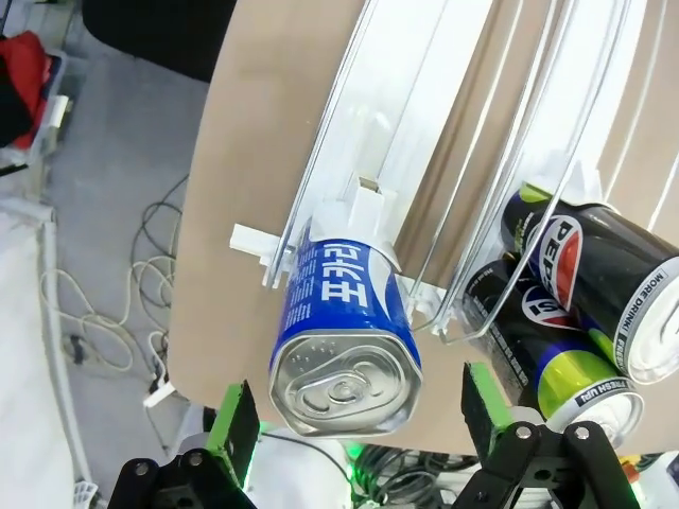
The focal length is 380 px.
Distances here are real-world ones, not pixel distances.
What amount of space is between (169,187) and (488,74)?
1.130 metres

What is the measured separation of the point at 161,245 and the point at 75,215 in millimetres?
374

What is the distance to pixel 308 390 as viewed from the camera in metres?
0.118

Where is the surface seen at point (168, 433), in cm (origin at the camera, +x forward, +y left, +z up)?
(153.3, 82.5, -73.2)

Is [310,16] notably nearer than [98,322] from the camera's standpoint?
Yes

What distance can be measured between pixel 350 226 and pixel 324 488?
39.3 cm

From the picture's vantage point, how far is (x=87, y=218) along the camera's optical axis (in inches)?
44.70

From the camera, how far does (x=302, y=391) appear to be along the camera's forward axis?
0.119m

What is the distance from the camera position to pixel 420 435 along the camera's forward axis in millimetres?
333

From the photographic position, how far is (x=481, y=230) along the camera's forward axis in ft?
0.793

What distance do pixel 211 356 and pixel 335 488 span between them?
0.293 meters

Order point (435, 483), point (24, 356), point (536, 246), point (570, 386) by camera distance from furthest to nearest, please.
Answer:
point (24, 356) > point (435, 483) > point (536, 246) > point (570, 386)

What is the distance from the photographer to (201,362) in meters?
0.290

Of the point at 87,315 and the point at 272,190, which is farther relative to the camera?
the point at 87,315

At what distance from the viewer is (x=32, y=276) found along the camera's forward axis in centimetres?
113.9

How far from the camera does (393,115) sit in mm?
212

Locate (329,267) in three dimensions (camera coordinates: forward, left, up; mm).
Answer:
(145, 7, 2)

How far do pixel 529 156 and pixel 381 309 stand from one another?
0.559 ft

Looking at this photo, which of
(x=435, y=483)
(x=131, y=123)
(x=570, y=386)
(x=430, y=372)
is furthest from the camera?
(x=131, y=123)

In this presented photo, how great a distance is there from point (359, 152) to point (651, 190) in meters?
0.241

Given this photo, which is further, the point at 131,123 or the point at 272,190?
the point at 131,123

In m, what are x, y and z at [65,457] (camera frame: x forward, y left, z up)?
(1.494, 1.515, -0.985)

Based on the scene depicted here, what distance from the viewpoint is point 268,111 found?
21.3 centimetres
